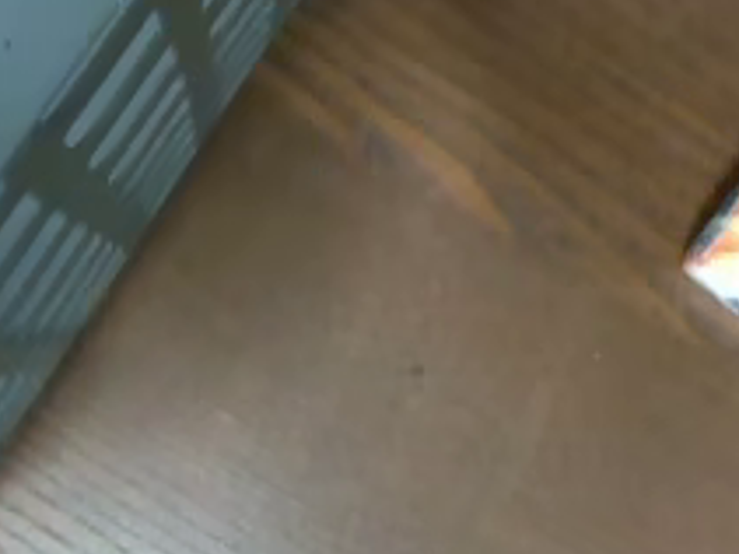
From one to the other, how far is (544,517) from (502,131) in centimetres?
12.9

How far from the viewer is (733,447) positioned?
0.375 meters

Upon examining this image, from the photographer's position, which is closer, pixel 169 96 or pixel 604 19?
pixel 169 96

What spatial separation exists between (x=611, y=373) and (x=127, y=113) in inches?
8.30

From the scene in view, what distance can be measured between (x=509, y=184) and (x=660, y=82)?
0.214 ft

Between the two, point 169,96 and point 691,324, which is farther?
point 691,324

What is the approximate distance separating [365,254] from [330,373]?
0.040 metres

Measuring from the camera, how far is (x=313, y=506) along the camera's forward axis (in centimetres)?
37.1

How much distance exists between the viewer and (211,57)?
0.864 feet

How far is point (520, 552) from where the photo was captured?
37.1 cm

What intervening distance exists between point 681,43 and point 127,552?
0.815 feet

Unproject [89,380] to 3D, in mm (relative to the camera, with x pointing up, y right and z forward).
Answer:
(-32, -85, 375)

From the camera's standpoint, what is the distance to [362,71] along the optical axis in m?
0.386

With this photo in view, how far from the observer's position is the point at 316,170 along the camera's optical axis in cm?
38.2

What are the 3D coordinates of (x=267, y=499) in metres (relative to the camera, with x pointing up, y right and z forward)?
(-0.070, -0.030, 0.372)

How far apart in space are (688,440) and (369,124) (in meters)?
0.151

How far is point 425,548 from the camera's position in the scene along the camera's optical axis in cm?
37.1

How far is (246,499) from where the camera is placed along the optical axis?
0.371m

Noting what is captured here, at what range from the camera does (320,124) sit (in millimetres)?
384

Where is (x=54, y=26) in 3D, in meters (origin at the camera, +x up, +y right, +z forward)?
(0.024, -0.029, 0.113)
